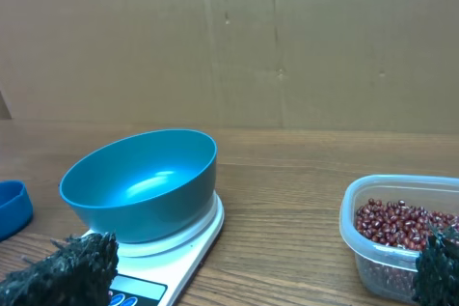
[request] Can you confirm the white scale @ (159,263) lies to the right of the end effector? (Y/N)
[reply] N.
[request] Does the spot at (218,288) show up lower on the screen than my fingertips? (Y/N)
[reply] Y.
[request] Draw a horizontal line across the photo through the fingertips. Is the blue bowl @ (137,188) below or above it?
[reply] The blue bowl @ (137,188) appears above the fingertips in the photo.
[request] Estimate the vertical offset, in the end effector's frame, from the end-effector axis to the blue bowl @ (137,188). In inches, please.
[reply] The TCP, moving up or down in the end effector's frame to center on the blue bowl @ (137,188), needs to go 6.4in down.
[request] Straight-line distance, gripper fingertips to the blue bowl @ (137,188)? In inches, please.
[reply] The gap between the jaw tips and the blue bowl @ (137,188) is about 14.3in.
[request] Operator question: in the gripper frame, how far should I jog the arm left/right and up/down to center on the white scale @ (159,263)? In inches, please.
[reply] To line the gripper up with the white scale @ (159,263) in its own frame, it should move 4.5in to the left and 7.0in down.
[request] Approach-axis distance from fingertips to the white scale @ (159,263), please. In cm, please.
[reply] Along the gripper's pointing direction, the white scale @ (159,263) lies ahead of the fingertips by 16.2cm.
